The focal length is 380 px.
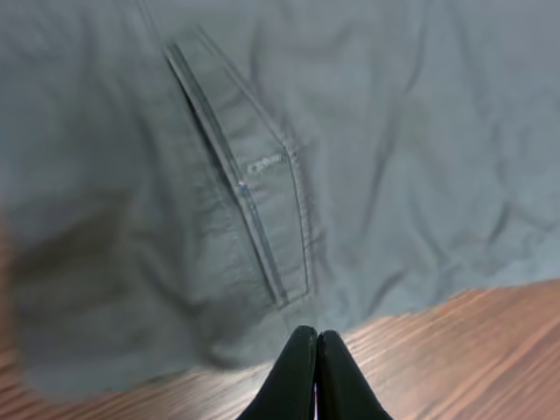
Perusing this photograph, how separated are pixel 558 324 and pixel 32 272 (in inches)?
13.85

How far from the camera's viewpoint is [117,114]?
189 mm

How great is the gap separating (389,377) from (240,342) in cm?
11.8

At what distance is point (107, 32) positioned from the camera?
0.601 feet

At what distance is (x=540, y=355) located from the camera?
0.275 meters

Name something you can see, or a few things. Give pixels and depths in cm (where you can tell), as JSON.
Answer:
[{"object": "slit welt pocket", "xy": [240, 191]}, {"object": "clothes", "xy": [412, 152], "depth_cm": 20.6}]

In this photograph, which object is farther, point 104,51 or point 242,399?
point 242,399

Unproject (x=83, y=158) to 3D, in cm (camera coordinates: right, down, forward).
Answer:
(-9.2, -2.4, 18.8)

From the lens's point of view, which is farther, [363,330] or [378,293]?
[363,330]

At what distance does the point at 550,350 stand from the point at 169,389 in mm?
281

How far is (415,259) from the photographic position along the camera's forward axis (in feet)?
0.669

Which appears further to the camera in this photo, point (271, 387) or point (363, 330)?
point (363, 330)

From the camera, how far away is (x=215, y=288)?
0.617 feet

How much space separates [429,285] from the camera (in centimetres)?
20.6

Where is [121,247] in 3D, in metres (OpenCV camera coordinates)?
(-0.076, 0.019, 0.193)

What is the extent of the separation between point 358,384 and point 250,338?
130mm

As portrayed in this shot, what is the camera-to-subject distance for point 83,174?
18.9 cm

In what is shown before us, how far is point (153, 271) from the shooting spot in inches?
7.53
